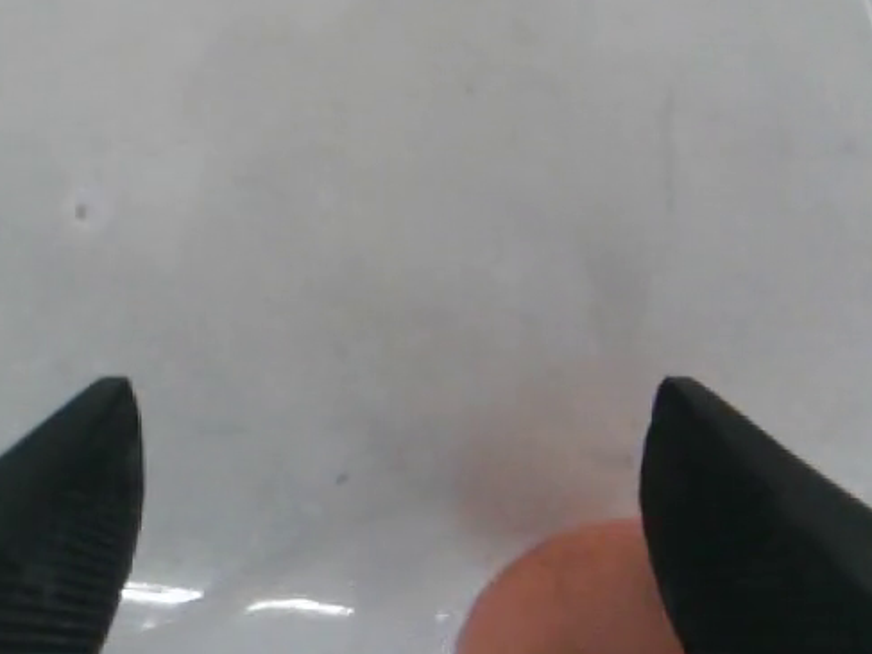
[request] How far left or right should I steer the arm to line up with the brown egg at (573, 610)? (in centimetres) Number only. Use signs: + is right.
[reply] 2.5
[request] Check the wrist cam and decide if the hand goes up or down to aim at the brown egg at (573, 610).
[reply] down
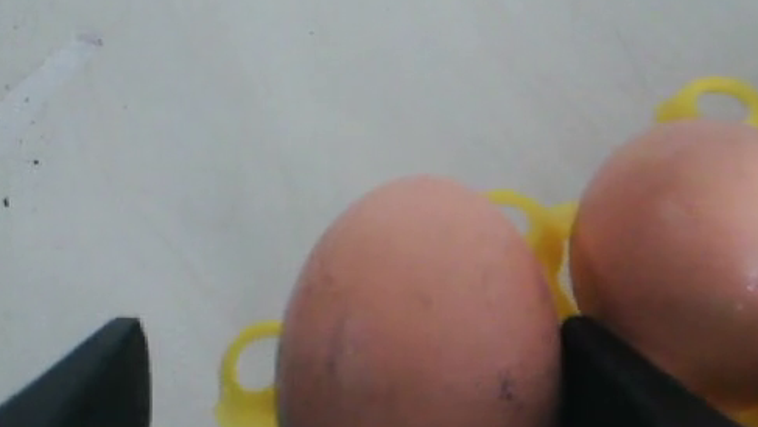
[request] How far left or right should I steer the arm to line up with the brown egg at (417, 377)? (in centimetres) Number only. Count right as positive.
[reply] 0.7
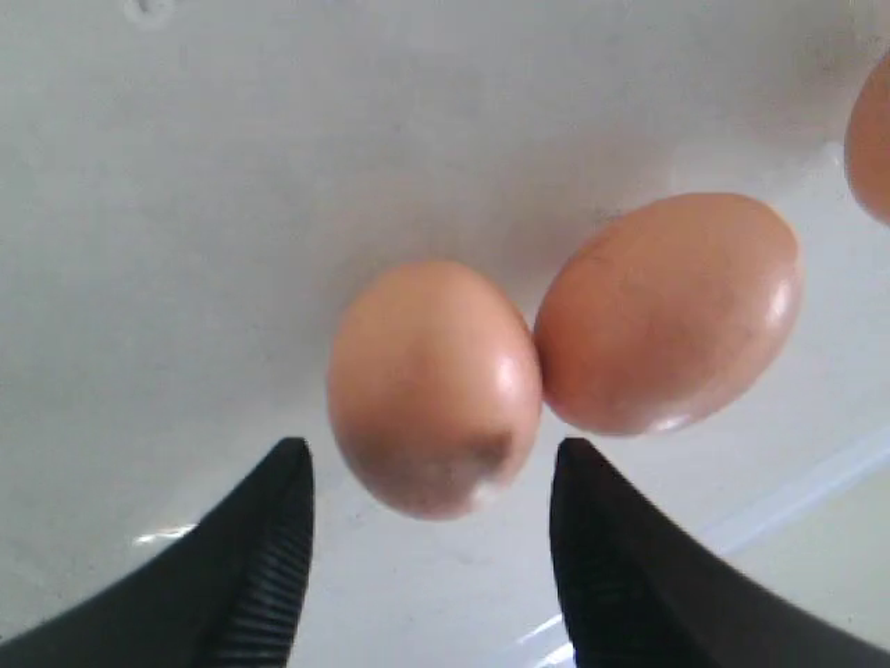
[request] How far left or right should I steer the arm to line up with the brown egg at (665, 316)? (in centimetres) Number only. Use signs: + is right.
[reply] 4.1
